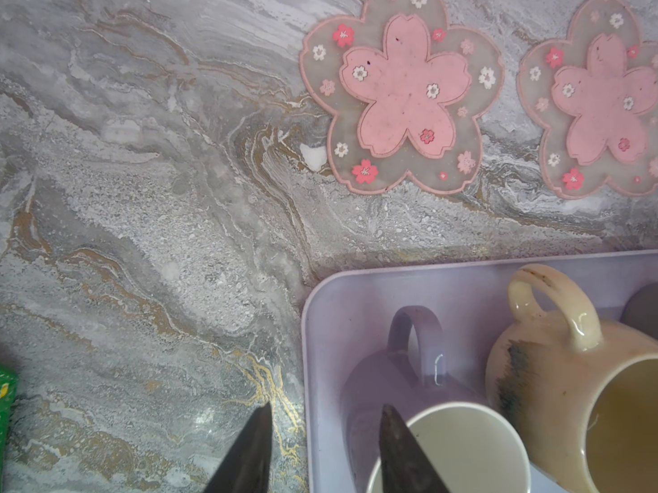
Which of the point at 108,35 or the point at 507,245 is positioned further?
the point at 507,245

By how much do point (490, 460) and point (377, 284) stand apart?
0.116m

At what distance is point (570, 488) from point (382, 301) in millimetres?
140

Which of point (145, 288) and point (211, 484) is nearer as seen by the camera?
point (211, 484)

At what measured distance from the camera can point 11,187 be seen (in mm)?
194

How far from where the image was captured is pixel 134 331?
0.678 feet

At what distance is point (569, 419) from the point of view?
0.512ft

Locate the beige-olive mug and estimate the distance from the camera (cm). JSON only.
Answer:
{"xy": [606, 418], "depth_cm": 20.2}

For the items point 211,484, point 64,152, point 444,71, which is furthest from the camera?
point 444,71

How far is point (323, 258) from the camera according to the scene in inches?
8.82

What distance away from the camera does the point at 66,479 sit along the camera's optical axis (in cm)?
20.3

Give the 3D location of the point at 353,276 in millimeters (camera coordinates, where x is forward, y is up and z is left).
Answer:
(219, -21, -17)

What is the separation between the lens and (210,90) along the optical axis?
8.23 inches

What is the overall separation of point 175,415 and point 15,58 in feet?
0.798

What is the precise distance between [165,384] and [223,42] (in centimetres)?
22.6

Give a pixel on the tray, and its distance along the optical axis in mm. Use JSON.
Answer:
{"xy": [319, 340], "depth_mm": 221}

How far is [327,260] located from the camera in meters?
0.224

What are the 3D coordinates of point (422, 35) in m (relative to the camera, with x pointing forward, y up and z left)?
(0.228, 0.147, -0.070)

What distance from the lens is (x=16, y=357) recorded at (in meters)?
0.197
